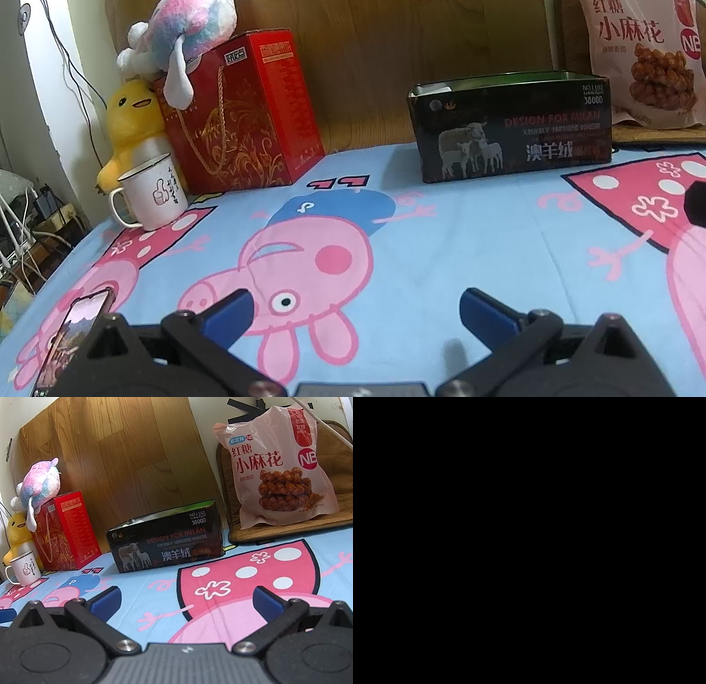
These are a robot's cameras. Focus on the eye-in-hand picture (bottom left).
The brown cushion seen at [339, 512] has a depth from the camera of 29.5 centimeters.
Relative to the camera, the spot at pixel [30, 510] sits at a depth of 42.6 centimeters.
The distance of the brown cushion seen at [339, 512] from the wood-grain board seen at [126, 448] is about 50.3 centimeters.
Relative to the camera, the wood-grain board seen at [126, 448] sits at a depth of 45.3 centimeters.
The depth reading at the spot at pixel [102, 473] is 49.7 centimeters.
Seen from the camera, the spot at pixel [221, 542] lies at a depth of 31.5 centimeters.
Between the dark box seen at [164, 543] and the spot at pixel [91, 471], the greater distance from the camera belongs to the spot at pixel [91, 471].
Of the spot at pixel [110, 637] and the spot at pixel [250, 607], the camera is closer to the spot at pixel [110, 637].
